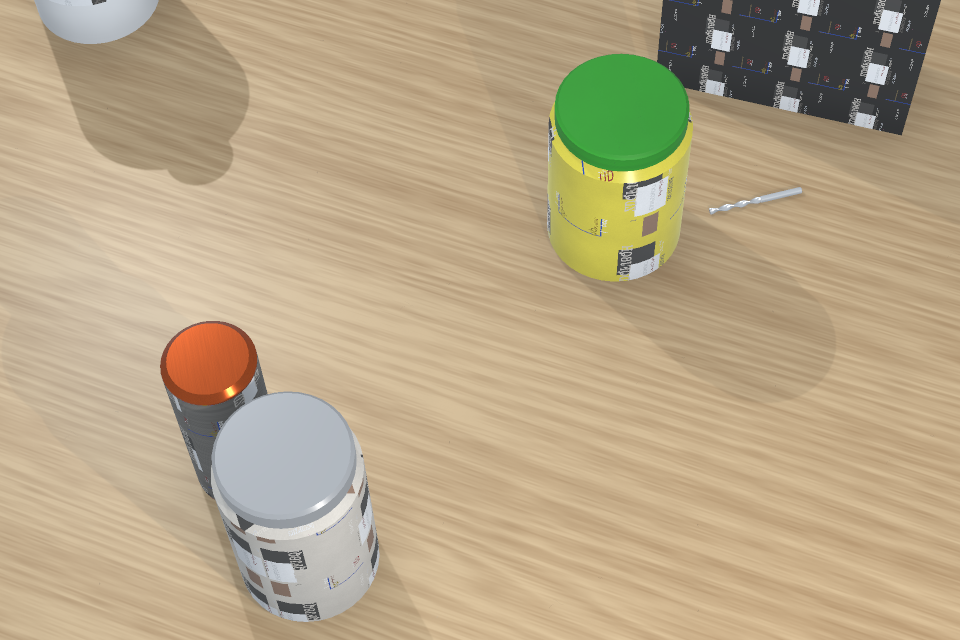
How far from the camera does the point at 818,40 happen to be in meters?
1.15

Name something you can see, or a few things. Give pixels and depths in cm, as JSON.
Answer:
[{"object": "jar", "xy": [296, 505], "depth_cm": 91.7}]

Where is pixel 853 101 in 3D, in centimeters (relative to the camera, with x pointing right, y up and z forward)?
(24.8, 14.5, 118.7)

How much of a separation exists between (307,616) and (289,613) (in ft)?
0.03

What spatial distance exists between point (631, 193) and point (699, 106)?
18.6 cm

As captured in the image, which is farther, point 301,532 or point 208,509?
point 208,509

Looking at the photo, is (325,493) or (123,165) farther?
(123,165)

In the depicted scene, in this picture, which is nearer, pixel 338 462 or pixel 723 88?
pixel 338 462

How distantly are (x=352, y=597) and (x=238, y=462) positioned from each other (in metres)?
0.14

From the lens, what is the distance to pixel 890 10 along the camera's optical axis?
110.6 cm

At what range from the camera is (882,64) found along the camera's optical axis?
114.9 centimetres

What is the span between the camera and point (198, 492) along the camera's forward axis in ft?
3.53

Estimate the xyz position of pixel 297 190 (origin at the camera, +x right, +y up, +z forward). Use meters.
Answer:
(-0.122, 0.086, 1.191)

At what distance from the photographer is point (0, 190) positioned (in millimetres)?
1197

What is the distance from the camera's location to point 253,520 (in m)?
0.92

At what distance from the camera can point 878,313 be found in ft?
3.71

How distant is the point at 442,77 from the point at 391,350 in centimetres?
22.1

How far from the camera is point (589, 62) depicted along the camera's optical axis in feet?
3.51
